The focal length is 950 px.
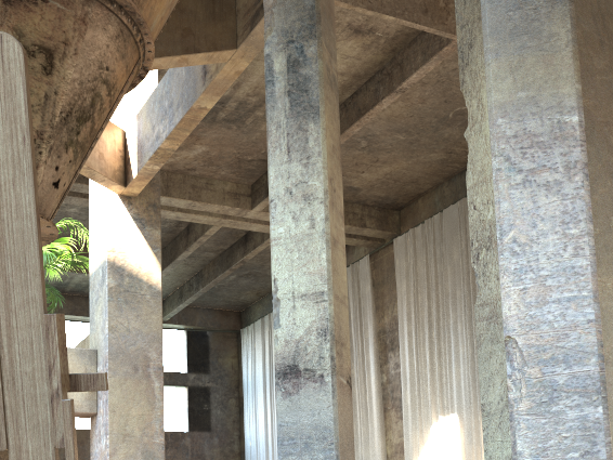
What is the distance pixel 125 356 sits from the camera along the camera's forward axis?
1027 cm

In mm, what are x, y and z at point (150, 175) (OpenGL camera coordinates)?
(-1628, 536, -10407)

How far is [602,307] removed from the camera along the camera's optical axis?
4210mm

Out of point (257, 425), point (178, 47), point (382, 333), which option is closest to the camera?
point (178, 47)

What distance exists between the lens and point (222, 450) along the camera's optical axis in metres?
28.1

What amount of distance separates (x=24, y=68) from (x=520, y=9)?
9.34 ft

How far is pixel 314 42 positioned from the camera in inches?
210

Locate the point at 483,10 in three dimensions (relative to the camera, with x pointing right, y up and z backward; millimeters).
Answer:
(642, 777, -3618)

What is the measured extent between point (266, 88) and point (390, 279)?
16696 millimetres

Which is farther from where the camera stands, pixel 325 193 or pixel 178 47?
pixel 178 47

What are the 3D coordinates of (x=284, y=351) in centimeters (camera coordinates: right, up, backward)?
(-12, -61, -484)

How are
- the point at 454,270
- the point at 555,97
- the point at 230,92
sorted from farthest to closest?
the point at 454,270
the point at 230,92
the point at 555,97

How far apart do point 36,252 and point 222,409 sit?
28.2 metres

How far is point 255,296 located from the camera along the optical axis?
28.0 m

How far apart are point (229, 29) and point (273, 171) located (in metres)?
3.29

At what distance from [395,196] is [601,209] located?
16.7m

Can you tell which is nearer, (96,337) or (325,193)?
(325,193)

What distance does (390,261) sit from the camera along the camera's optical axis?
21922 millimetres

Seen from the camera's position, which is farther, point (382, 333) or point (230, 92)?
point (382, 333)

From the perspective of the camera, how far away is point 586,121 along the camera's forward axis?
4507 millimetres

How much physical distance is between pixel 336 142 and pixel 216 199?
47.9 feet

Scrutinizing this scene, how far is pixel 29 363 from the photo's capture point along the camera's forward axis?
3.15 feet

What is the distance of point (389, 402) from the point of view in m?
21.1
